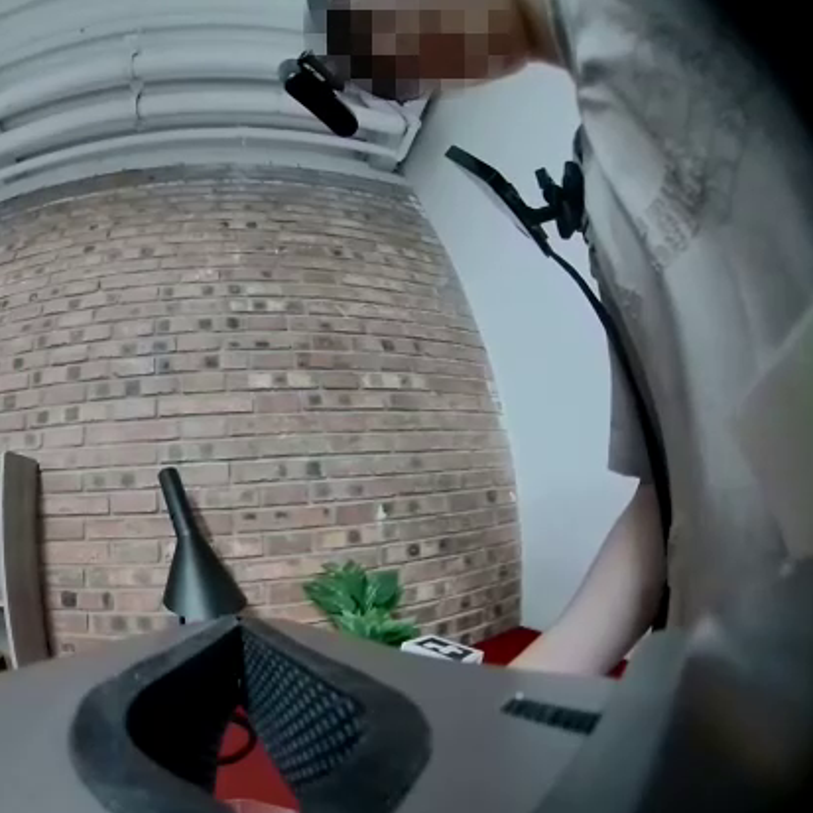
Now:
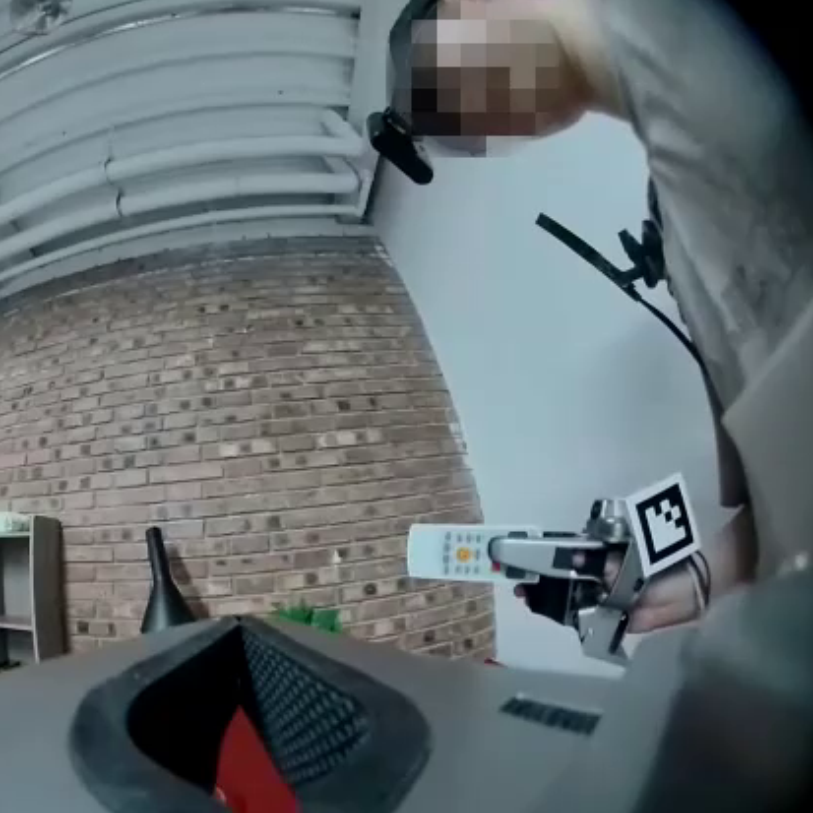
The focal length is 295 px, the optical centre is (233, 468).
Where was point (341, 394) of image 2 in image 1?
[384, 333]
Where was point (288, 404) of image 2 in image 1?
[328, 335]
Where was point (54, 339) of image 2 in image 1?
[39, 248]
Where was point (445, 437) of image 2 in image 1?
[483, 395]
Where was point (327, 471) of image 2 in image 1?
[372, 414]
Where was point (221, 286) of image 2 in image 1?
[247, 204]
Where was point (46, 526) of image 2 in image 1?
[20, 468]
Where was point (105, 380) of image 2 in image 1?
[102, 292]
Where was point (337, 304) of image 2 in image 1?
[375, 241]
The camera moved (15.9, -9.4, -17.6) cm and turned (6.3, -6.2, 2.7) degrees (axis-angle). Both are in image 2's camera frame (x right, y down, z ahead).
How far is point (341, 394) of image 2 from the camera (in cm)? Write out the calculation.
Same point in image 1: (384, 333)
Lens distortion: too large to triangulate
Depth by eye: about 96.3 cm
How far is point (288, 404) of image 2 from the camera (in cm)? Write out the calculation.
Same point in image 1: (328, 335)
Lens distortion: too large to triangulate
Depth by eye: about 96.6 cm
